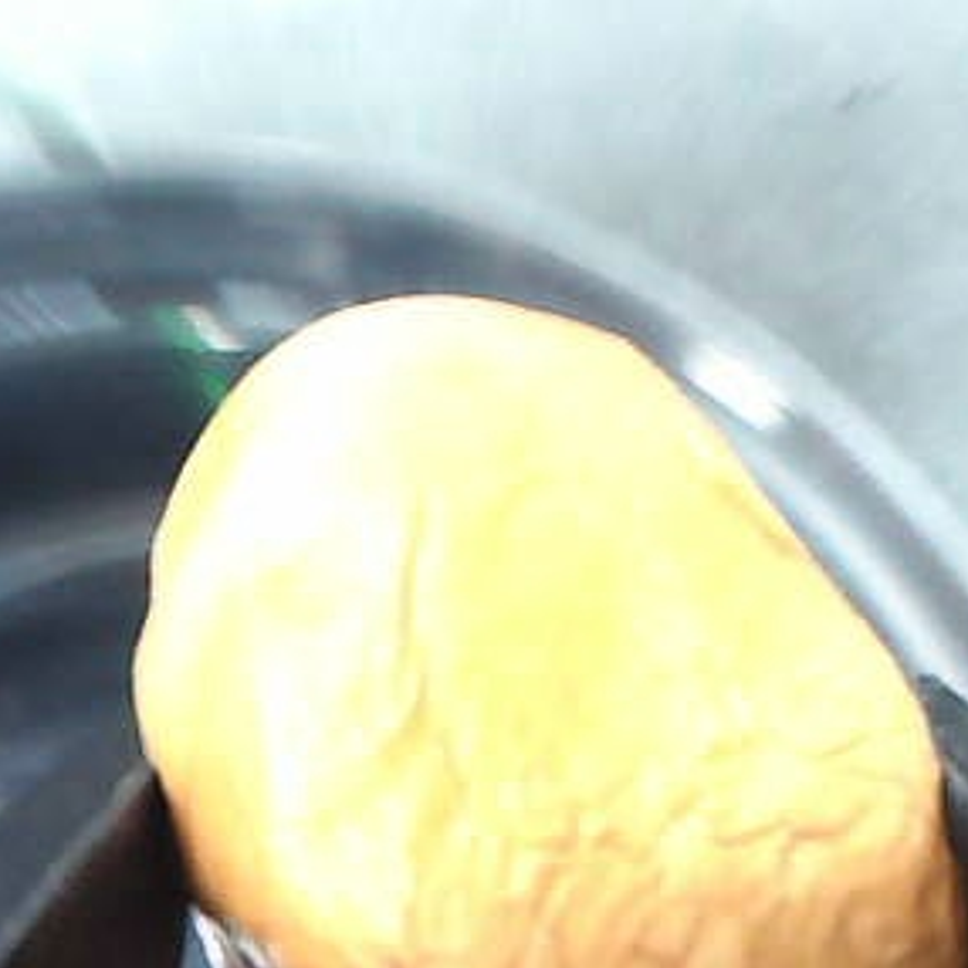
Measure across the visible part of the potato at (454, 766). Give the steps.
Real span ≈ 5.3 cm
Opposite edges: (170, 796), (921, 717)
Span in pixels = √((921 − 170)² + (796 − 717)²) = 755 px
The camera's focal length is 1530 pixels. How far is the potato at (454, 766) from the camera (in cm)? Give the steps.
Depth = focal length × real span / span in pixels = 1530 × 5.3 / 755 = 10.7 cm
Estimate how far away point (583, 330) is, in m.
0.122
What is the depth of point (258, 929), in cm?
9.6
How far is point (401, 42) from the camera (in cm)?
39.9
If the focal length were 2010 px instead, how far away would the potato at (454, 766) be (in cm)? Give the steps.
Depth = focal length × real span / span in pixels = 2010 × 5.3 / 755 = 14.1 cm
